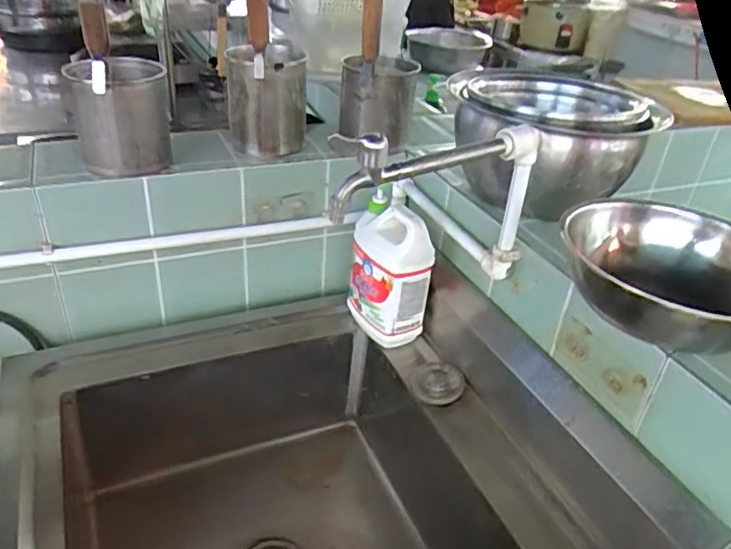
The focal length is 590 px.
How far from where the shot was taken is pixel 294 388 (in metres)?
1.04

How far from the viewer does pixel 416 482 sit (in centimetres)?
115.5

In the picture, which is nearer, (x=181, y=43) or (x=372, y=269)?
(x=372, y=269)

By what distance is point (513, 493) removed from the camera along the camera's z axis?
2.581 feet

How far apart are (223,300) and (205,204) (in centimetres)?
19.4

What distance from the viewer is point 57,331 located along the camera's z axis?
3.164 ft

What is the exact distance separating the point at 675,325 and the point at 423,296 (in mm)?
400

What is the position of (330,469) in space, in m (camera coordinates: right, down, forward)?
(-0.061, 0.345, 1.049)

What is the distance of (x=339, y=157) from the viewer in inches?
37.29

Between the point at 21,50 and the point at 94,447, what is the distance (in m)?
1.60

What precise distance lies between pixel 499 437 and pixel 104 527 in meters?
0.66

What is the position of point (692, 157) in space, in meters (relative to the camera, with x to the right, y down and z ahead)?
(0.685, -0.245, 1.245)

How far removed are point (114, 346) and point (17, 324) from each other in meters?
0.15

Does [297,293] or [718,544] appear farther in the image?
[297,293]

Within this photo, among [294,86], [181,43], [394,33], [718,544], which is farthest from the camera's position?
[181,43]

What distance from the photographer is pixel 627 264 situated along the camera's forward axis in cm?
69.6

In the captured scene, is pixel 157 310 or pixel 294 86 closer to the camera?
pixel 294 86

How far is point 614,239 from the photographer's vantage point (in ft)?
2.28

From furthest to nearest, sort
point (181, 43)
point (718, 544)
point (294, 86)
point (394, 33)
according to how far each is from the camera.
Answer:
1. point (181, 43)
2. point (394, 33)
3. point (294, 86)
4. point (718, 544)

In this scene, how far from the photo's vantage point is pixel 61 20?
1.62 meters

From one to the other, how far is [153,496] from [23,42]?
5.241 ft

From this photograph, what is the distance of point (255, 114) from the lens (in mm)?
895

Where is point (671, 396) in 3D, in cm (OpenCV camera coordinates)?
(32.1, 12.8, 62.3)
